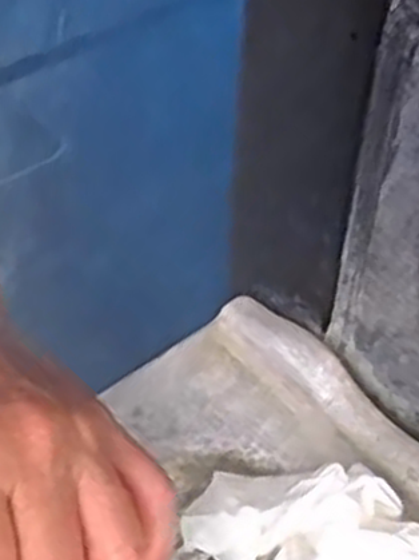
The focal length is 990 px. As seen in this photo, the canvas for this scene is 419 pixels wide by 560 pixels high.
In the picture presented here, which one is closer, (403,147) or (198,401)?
(403,147)

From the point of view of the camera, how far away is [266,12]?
381mm

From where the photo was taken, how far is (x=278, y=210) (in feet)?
1.35

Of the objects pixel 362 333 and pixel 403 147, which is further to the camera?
pixel 362 333

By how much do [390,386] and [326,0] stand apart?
0.536 ft

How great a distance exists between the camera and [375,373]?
42.0cm

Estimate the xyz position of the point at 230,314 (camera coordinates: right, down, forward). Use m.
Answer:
(0.010, 0.016, 0.443)

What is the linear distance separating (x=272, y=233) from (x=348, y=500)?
0.12m

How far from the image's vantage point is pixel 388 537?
0.35m

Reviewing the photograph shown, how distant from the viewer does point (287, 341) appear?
42.0 centimetres

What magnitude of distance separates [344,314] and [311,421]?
47 millimetres

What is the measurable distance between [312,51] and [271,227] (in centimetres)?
8.9

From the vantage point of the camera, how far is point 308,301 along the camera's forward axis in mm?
421

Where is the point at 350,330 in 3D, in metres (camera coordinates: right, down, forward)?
(0.060, 0.022, 0.417)

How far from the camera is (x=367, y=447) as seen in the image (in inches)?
15.73

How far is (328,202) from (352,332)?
2.68 inches

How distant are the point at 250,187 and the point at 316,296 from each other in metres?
0.06

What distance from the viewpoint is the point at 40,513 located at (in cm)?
28.4

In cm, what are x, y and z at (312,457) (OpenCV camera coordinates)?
(4.3, 7.3, 40.3)

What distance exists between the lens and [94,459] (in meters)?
0.30
